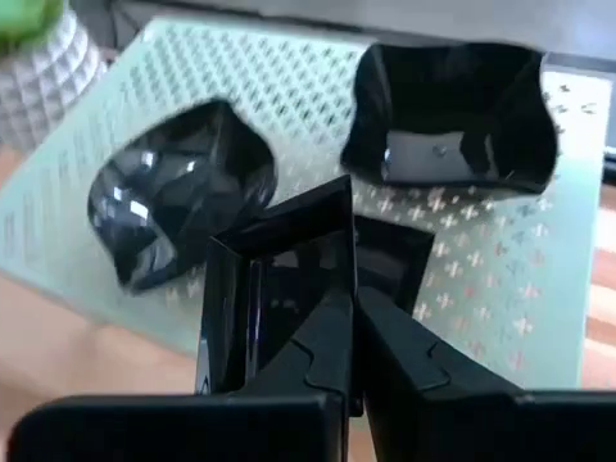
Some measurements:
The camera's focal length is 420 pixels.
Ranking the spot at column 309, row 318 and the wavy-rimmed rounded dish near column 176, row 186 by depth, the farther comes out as the wavy-rimmed rounded dish near column 176, row 186.
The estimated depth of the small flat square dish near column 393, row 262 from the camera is 17.9 cm.
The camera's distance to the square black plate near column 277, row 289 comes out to 13.5 cm.
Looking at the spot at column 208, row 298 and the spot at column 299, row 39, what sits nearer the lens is the spot at column 208, row 298.
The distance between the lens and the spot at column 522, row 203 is 19.7 cm.
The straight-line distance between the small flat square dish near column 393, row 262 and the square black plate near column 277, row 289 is 6.5 cm.
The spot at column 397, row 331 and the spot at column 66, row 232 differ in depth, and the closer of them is the spot at column 397, row 331.
